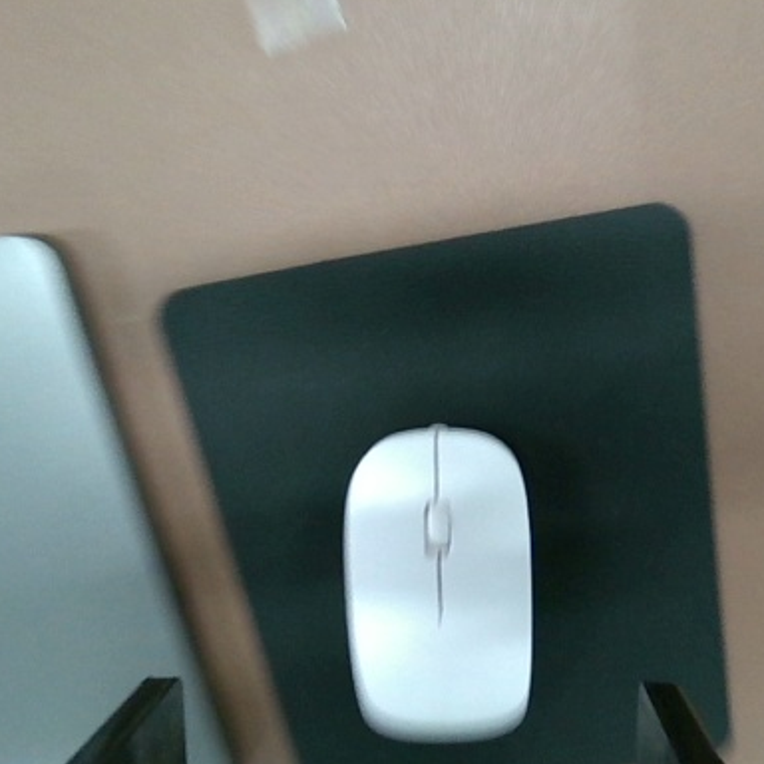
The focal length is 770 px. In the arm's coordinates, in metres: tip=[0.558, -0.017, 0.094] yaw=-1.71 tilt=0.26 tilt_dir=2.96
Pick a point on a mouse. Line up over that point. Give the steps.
Mouse: pixel (436, 498)
Spot straight below the gripper: (431, 512)
Offset right in the image ≈ 0.003 m
Offset up in the image ≈ 0.003 m
Image right, in the arm's axes = (cos(yaw), sin(yaw)) = (cos(-1.71), sin(-1.71)) = (-0.139, -0.990)
Image up, in the arm's axes = (-sin(yaw), cos(yaw)) = (0.990, -0.139)
Move = offset right * image right + offset up * image up = 0.003 * (-0.139, -0.990) + 0.003 * (0.990, -0.139) = (0.003, -0.003) m
Goal = tip + move = (0.558, -0.017) + (0.003, -0.003) = (0.561, -0.020) m
Distance to move = sqrt(0.003^2 + (-0.003)^2) = 0.004 m
Already lined up (within 0.02 m)? 0.004 < 0.02, so yes
